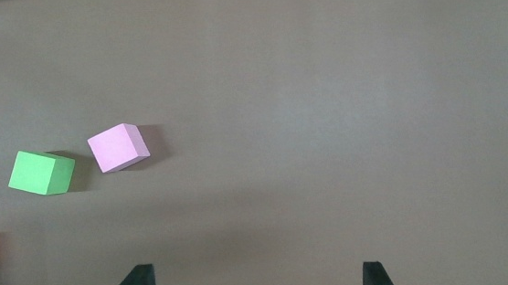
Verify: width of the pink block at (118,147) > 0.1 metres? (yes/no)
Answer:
no
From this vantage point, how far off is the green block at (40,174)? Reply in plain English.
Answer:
Estimated at 0.555 metres.
